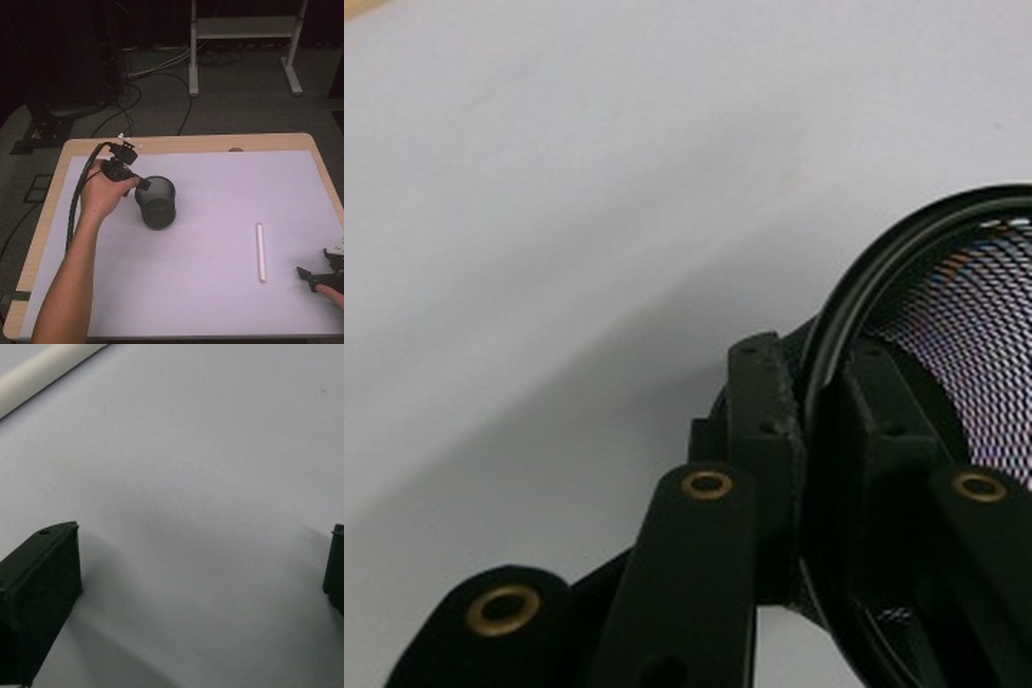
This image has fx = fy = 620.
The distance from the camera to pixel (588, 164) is 23.4 cm.
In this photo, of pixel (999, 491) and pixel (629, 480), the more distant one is pixel (629, 480).
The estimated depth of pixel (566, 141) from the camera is 23.6 cm.
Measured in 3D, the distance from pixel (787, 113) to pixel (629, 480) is 15.4 cm.
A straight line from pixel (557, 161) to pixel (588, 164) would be 1.1 cm long.
